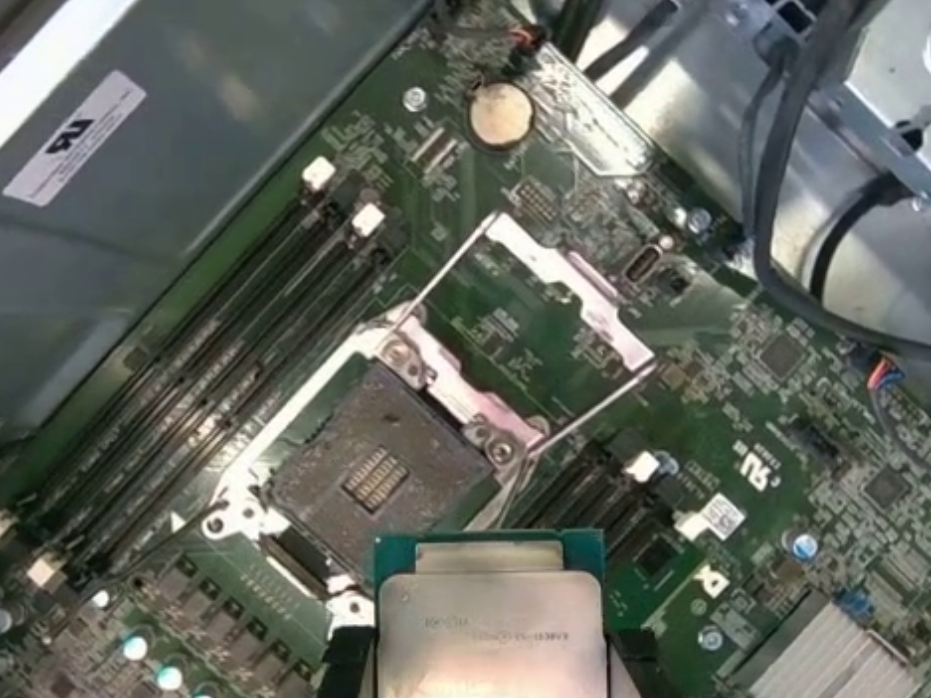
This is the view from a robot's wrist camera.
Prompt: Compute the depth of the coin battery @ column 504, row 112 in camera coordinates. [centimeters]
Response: Looking through the camera, the coin battery @ column 504, row 112 is about 25.1 cm away.

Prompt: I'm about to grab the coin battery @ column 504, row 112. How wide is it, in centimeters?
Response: To grasp the coin battery @ column 504, row 112, the gripper must open about 2.0 cm.

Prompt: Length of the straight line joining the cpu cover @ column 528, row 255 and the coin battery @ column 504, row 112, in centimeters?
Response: Between the cpu cover @ column 528, row 255 and the coin battery @ column 504, row 112, the distance is 4.6 cm.

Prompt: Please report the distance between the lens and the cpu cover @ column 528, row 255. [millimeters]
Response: The cpu cover @ column 528, row 255 lies at roughly 258 mm from the camera.

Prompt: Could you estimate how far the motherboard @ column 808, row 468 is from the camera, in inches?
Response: The distance between the lens and the motherboard @ column 808, row 468 is 10.4 in.

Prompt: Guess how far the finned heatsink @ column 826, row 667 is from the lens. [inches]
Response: Along the camera's viewing axis, the finned heatsink @ column 826, row 667 is 10.2 in out.

